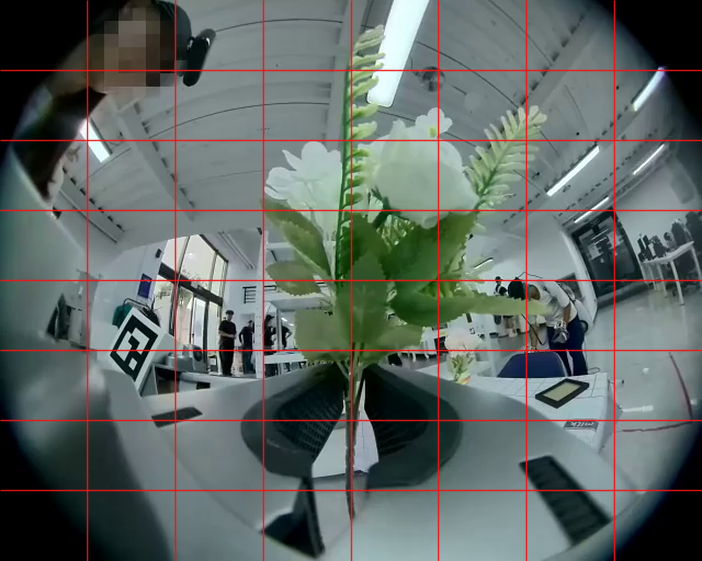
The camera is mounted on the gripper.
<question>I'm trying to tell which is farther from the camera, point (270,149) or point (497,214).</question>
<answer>point (497,214)</answer>
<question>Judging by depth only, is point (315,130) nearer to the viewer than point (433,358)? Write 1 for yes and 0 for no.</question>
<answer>1</answer>
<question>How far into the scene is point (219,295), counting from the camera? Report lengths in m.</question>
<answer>5.26</answer>
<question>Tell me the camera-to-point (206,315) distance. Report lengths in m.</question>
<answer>4.41</answer>
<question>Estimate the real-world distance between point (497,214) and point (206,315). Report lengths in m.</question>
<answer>8.50</answer>
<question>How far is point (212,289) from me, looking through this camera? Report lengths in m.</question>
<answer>4.89</answer>
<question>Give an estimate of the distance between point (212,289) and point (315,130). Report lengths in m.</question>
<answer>6.20</answer>
